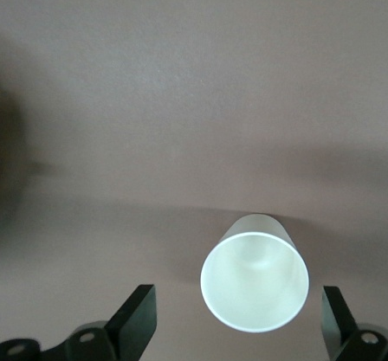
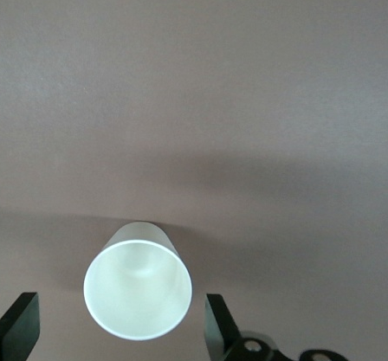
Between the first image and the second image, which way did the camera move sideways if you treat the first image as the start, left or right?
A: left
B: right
B
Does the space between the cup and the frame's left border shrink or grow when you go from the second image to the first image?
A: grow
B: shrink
A
